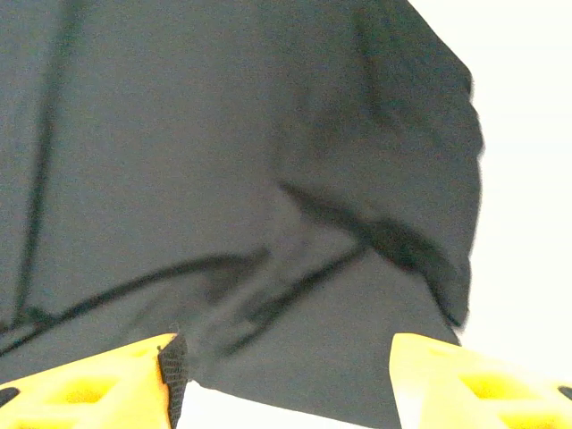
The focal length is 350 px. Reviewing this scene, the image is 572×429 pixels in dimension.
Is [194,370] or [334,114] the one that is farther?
[194,370]

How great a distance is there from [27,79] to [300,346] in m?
0.308

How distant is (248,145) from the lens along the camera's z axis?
8.62 inches

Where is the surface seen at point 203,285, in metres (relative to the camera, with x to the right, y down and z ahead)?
(-0.055, 0.045, 0.235)

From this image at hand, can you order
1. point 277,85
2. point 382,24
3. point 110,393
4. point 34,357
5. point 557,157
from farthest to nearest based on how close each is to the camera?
point 34,357, point 277,85, point 382,24, point 557,157, point 110,393

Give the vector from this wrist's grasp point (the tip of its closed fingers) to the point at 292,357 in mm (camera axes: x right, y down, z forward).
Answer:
(3, 49, 119)

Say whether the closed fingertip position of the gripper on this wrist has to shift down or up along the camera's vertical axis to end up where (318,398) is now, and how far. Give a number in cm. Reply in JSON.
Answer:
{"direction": "down", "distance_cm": 7.2}

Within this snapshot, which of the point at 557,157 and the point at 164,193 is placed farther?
the point at 164,193

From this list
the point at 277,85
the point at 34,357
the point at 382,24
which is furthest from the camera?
the point at 34,357

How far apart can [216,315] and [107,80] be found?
19.0 centimetres

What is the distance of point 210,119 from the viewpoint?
0.228 meters

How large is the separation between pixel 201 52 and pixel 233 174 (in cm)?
8.4

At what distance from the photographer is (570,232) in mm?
160

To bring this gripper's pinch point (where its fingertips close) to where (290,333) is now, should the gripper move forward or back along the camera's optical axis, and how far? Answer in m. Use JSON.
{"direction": "forward", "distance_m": 0.119}

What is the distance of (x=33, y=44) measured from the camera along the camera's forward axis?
0.940 ft

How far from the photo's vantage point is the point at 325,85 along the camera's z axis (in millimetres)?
200

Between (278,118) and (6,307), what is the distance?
0.302m

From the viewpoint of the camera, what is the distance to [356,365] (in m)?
0.199

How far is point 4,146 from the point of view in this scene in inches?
12.05

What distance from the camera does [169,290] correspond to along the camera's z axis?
0.806ft

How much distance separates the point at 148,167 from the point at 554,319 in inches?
9.98

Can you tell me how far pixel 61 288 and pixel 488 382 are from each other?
0.314 meters

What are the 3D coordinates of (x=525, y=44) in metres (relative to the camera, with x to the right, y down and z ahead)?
(0.113, -0.082, 0.164)

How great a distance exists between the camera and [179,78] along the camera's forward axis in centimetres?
23.6

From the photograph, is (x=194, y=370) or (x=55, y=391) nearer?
(x=55, y=391)

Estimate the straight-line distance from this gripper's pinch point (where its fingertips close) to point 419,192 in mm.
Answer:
124

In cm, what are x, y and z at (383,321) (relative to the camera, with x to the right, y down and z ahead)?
(5.3, 5.6, 19.2)
